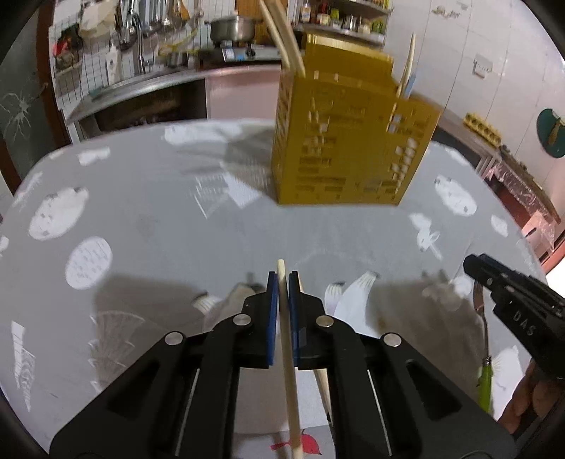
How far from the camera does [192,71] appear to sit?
0.705 metres

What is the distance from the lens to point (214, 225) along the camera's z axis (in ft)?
0.620

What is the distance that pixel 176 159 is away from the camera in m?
0.247

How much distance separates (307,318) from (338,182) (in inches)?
6.18

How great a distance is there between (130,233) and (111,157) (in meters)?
0.178

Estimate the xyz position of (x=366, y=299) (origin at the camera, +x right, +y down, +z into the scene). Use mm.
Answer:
(67, 59, 157)

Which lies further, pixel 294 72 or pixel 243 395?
pixel 294 72

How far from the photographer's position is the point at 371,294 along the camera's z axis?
0.160 m

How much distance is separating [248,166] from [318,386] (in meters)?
0.231

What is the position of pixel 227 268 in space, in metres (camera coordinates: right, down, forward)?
(-0.043, 0.034, 0.164)

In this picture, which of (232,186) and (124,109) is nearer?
(232,186)

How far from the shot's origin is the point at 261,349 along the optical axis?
6.0cm

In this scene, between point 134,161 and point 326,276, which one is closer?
point 326,276

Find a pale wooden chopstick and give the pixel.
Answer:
(287,353)

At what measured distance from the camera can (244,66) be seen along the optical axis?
78.6 centimetres

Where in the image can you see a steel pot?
(232, 28)

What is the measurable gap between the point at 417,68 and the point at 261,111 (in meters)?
1.299

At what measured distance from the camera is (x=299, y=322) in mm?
72

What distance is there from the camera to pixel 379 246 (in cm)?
19.4
